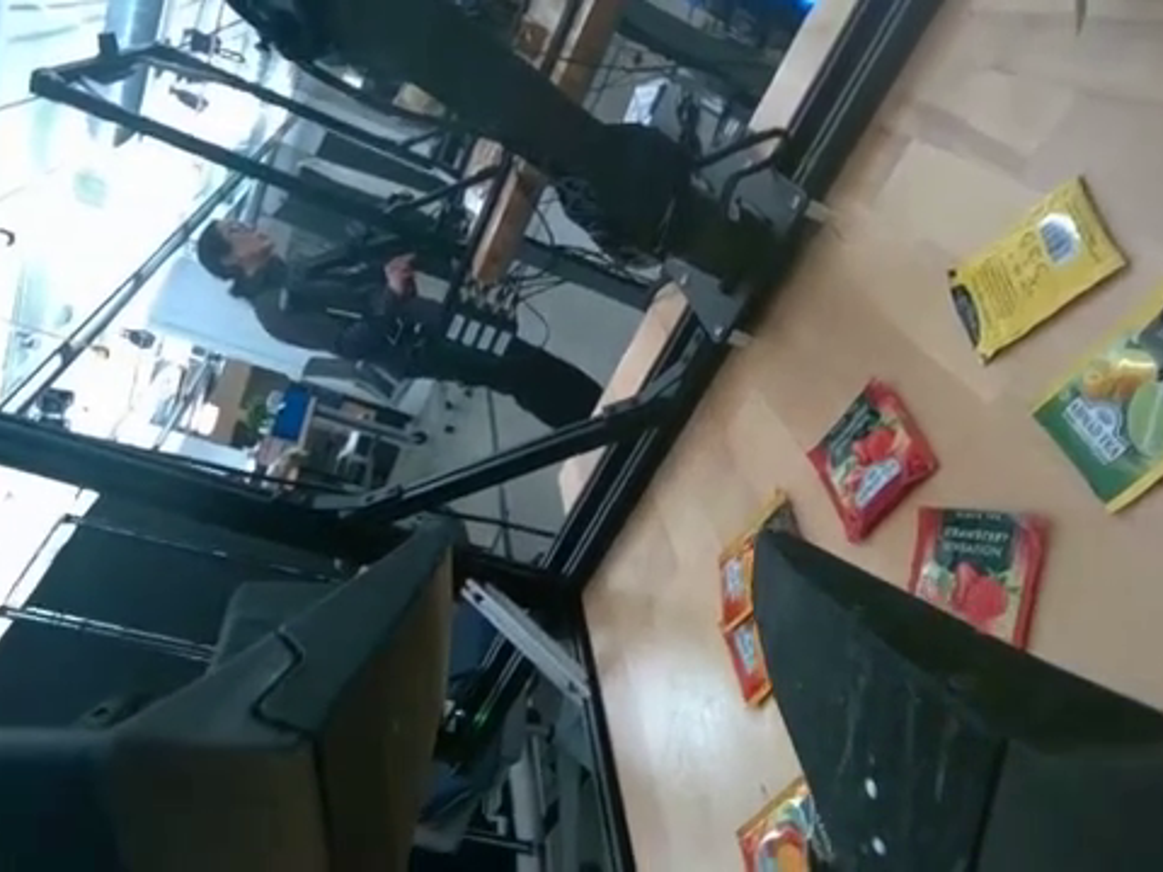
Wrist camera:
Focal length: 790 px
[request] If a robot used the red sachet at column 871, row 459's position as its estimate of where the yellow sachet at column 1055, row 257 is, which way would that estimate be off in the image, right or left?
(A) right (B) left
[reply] B
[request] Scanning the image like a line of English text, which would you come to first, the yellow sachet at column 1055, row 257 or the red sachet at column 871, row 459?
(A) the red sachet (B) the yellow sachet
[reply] A
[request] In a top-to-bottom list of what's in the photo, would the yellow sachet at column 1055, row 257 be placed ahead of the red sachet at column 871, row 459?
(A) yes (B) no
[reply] A
